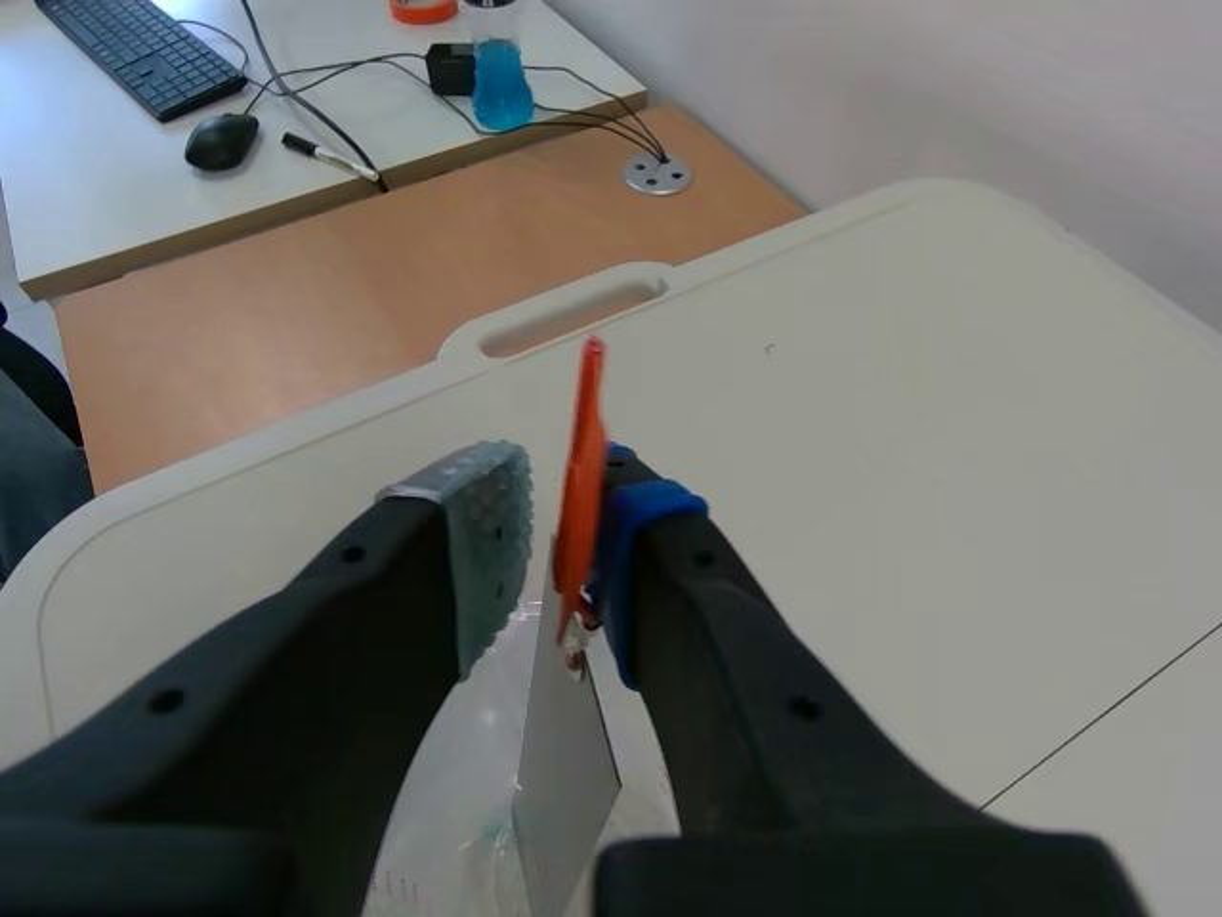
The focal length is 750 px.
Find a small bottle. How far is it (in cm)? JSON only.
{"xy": [503, 90], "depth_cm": 84.6}
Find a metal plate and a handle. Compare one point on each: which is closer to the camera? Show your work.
Metal plate: pixel (659, 180), depth ≈ 82.1 cm
Handle: pixel (566, 310), depth ≈ 38.9 cm
Depths: 38.9 < 82.1
Closer to the camera: handle
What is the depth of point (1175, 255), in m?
0.507
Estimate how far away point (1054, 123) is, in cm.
53.8
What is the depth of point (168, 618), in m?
0.281
